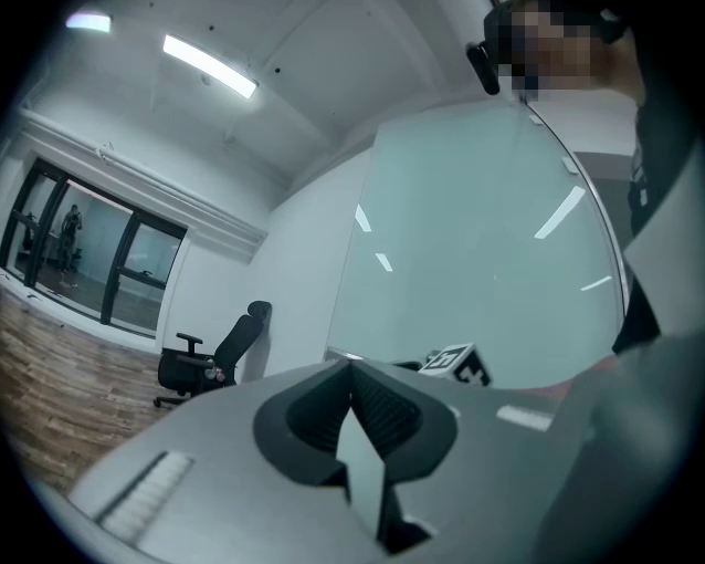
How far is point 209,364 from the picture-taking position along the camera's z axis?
0.923 metres

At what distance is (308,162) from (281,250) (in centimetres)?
153.2

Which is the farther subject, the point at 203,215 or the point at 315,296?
the point at 203,215

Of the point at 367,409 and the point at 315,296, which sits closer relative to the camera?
the point at 367,409

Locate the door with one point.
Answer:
(485, 241)

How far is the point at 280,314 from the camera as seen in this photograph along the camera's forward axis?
116.8cm

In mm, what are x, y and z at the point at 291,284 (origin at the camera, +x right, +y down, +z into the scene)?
(-448, 21, 1177)

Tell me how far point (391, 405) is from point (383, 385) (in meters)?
0.010

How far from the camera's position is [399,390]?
0.066 m

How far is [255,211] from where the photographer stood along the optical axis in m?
2.023

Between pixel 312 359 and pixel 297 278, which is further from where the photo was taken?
pixel 297 278

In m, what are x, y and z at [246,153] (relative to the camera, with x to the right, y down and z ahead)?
(-1.531, -1.867, 1.812)

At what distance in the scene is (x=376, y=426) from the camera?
76mm

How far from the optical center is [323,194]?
4.327ft

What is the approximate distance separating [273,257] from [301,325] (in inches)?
36.41

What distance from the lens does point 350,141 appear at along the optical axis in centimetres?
151.0

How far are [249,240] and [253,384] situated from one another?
245.4 cm

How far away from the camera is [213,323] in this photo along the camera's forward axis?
1.744 metres
